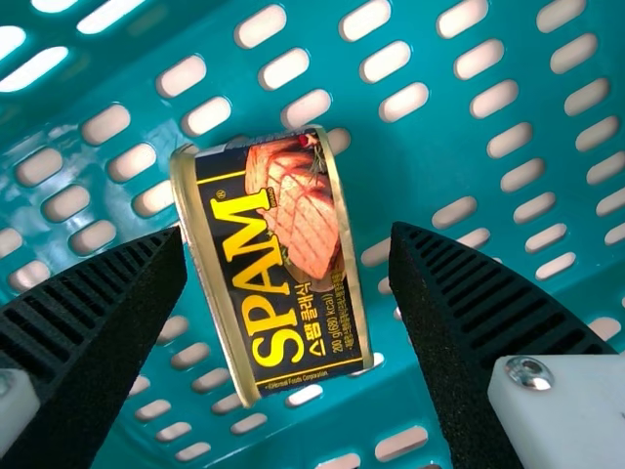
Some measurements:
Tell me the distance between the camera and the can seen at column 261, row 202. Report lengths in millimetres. 116 mm
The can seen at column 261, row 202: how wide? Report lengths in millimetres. 50 mm
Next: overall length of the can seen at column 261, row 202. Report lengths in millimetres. 88 mm
